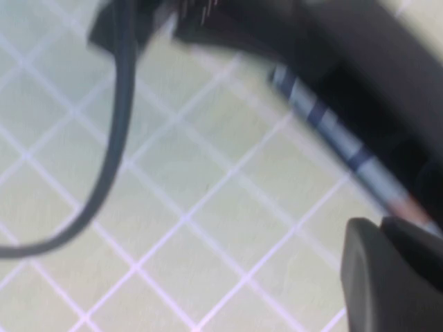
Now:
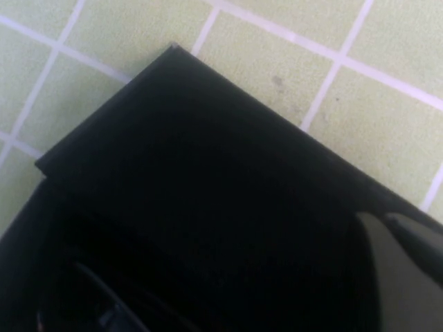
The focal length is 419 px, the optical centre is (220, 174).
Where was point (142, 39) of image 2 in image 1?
out of view
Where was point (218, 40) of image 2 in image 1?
out of view
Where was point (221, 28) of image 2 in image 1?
out of view
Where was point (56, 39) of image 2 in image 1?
out of view
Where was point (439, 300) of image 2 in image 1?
on the gripper
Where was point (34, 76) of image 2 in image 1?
out of view
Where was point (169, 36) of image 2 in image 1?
out of view
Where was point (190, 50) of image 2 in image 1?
out of view
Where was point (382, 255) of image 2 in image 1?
on the gripper
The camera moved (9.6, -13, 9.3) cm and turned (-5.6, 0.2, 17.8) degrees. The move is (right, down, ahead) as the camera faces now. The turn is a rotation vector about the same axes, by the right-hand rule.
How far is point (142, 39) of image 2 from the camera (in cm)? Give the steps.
In image 1: out of view, so can't triangulate
Depth by eye: about 15.4 cm
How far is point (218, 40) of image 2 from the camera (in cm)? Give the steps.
In image 1: out of view, so can't triangulate
Depth by eye: about 15.1 cm
